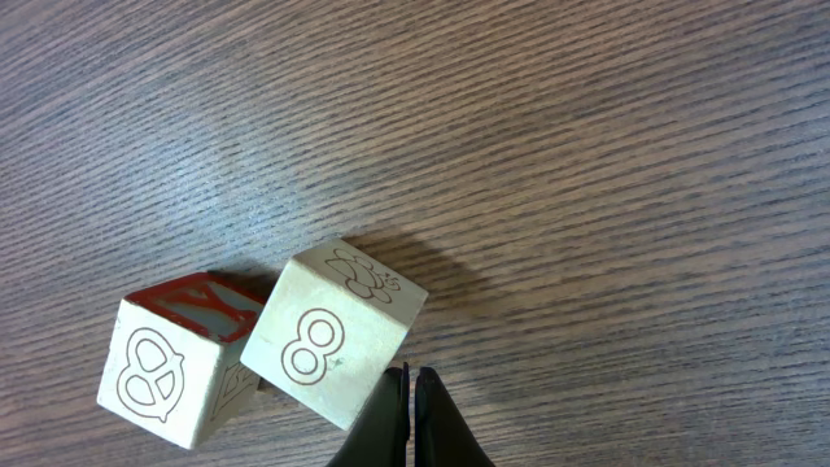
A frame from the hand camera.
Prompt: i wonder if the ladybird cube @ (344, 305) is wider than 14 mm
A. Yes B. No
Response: A. Yes

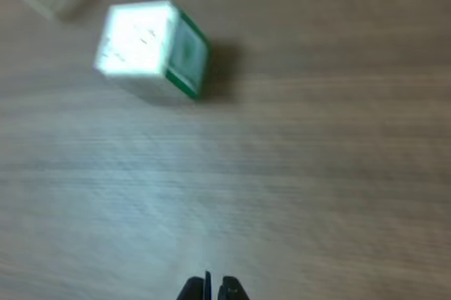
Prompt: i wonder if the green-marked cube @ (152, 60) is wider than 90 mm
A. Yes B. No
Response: B. No

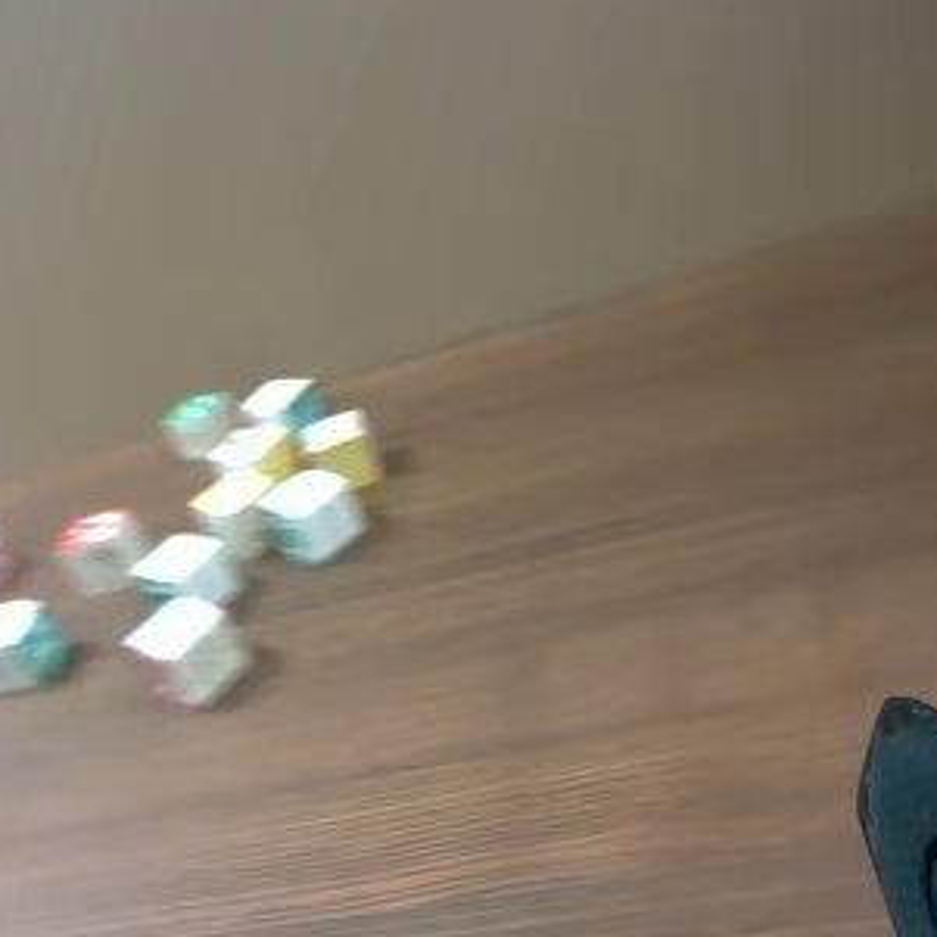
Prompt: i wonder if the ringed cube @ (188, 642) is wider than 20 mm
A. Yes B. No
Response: A. Yes

